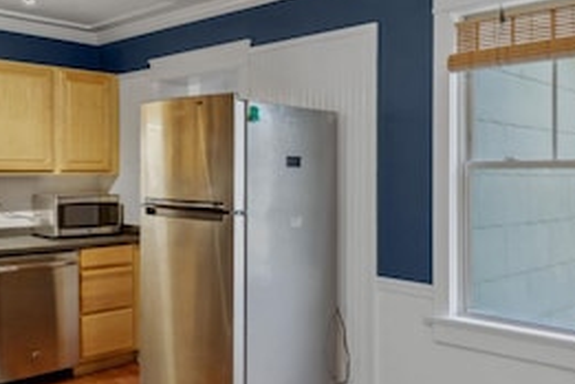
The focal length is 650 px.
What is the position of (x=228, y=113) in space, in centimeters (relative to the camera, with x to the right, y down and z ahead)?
(-27, -36, 292)

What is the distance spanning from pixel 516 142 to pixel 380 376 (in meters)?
1.33

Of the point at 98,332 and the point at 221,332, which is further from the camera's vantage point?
the point at 98,332

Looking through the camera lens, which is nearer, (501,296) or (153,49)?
(501,296)

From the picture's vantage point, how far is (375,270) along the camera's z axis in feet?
11.0

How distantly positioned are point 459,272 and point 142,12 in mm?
2787

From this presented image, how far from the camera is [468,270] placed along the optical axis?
10.2 feet

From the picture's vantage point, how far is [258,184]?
3.02 m

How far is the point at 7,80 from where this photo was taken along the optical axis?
172 inches

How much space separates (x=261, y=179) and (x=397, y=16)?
1.07 meters

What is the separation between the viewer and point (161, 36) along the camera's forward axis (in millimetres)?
4655

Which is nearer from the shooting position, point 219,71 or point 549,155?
point 549,155

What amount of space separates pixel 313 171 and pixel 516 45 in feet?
3.61

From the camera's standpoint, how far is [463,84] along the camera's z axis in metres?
3.06

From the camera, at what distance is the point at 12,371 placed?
159 inches

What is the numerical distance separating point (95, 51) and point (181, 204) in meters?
2.61

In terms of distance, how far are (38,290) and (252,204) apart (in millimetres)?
1920

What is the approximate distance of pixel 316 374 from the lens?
336 centimetres

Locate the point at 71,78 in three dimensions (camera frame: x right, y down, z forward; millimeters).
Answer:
(-1607, -847, 4751)

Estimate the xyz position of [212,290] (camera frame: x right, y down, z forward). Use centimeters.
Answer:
(-35, 45, 303)

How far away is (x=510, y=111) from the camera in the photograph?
120 inches
